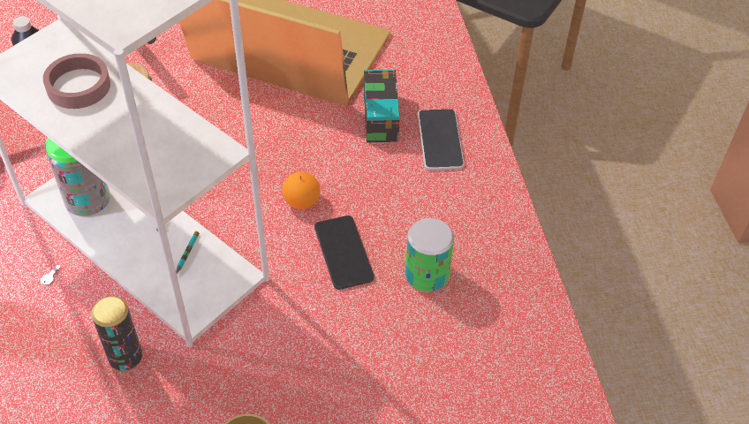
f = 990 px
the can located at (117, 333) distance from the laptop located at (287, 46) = 2.1 ft
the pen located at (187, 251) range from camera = 5.4 ft
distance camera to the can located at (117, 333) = 4.7 ft
